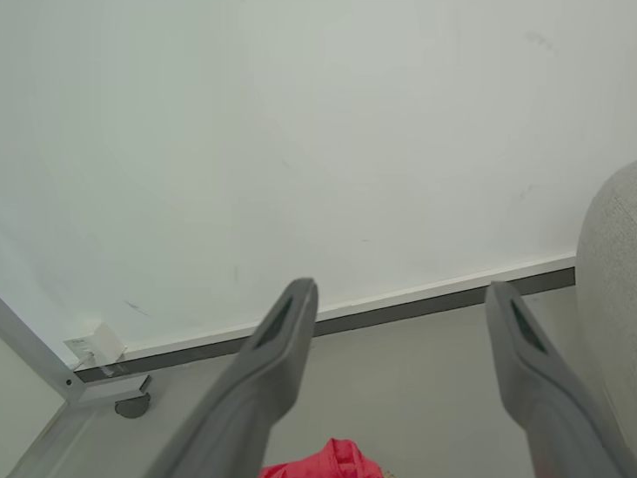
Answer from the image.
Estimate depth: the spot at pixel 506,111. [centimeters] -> The camera is 60.5 centimeters from the spot at pixel 506,111.
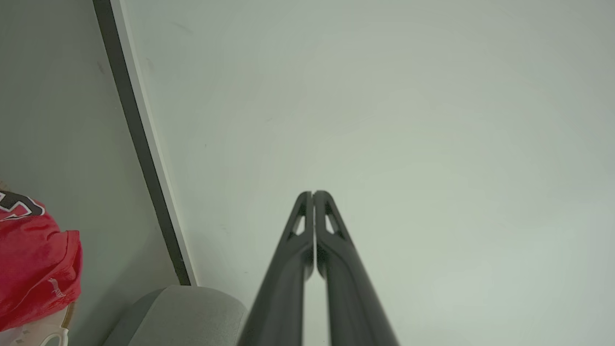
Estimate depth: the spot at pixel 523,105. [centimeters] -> The camera is 63.5 centimeters from the spot at pixel 523,105.
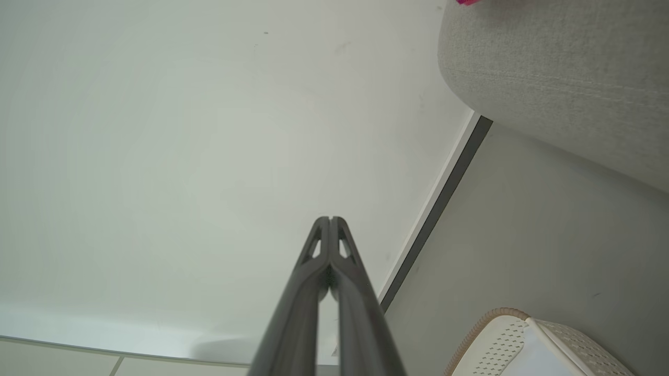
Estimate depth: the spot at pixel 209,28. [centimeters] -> The camera is 50.6 centimeters from the spot at pixel 209,28.
